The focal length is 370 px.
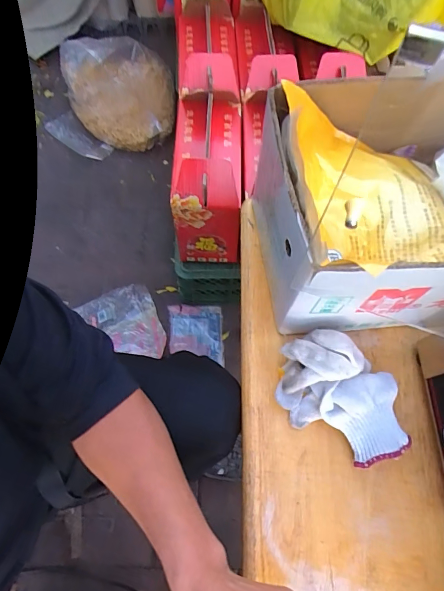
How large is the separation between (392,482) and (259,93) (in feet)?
2.529

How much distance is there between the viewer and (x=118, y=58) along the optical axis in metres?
1.293

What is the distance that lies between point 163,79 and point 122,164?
33.1 centimetres

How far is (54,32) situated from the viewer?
1.423 metres

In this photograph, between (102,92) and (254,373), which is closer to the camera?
(254,373)

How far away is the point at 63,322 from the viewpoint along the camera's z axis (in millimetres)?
372

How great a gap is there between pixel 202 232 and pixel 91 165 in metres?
0.716

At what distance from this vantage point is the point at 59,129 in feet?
4.367

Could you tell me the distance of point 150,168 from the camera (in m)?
1.309

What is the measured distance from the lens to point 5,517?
31.8cm

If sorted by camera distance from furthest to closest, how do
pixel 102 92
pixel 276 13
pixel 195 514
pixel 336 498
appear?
pixel 102 92, pixel 276 13, pixel 336 498, pixel 195 514

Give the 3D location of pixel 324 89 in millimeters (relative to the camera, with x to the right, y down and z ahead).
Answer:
(114, -229, 412)

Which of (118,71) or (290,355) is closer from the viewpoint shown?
(290,355)

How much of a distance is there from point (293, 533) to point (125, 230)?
1.000 meters

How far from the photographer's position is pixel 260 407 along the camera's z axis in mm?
473

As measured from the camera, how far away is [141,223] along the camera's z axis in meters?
1.226

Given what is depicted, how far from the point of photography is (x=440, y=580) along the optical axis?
1.330 feet

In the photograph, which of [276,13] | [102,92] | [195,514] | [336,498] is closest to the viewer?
[195,514]

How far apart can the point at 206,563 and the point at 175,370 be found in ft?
0.742

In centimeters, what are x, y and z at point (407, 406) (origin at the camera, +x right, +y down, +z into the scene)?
(24.1, 14.4, 48.2)

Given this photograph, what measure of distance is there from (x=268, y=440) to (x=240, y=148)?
60.7 cm

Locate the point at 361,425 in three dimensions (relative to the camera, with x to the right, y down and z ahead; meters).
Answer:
(0.163, 0.152, 0.432)

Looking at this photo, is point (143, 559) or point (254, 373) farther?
point (143, 559)
